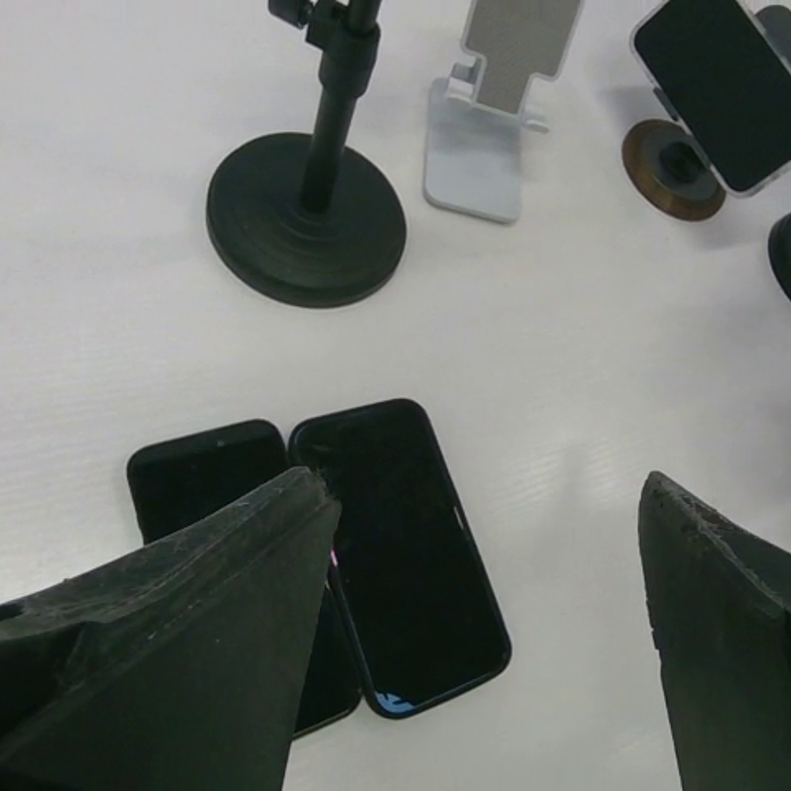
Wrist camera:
Would lifting the small silver folding stand at pixel (516, 40) straight up in the picture leave it on the right side of the image?
yes
If the image is split into two equal columns numbered 0 and 1 from the right, which holds the black phone at pixel (190, 473), column 0 or column 1?
column 1
